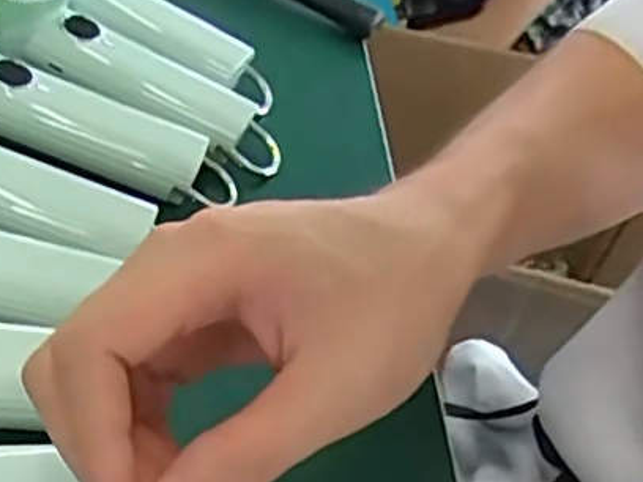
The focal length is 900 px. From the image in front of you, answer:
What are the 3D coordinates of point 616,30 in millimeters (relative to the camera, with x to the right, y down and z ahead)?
(118, -86, 423)

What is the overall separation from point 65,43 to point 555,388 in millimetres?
291

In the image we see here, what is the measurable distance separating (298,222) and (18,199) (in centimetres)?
18.6

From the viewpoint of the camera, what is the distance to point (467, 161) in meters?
0.309

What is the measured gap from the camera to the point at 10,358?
310 millimetres

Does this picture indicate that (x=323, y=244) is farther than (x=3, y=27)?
No

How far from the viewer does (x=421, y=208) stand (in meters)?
0.273

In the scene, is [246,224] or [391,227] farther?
[391,227]

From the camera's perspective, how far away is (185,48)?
0.495 meters

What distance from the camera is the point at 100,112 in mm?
444

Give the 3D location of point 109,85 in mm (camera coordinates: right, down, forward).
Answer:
(-108, -80, 459)

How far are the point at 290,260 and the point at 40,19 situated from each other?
0.932ft

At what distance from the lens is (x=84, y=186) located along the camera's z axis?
15.50 inches

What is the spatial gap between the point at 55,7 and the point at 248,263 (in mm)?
289

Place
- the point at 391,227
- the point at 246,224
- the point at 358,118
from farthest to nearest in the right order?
1. the point at 358,118
2. the point at 391,227
3. the point at 246,224

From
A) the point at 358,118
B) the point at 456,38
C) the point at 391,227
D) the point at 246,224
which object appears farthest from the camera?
the point at 456,38

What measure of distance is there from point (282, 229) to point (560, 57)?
22.7 cm

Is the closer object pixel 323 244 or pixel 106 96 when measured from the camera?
pixel 323 244

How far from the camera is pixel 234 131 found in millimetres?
468

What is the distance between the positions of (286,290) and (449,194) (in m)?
0.075

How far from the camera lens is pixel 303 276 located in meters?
0.234

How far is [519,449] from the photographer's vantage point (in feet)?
1.683

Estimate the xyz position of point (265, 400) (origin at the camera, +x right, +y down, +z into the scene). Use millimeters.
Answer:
(-14, 41, 230)
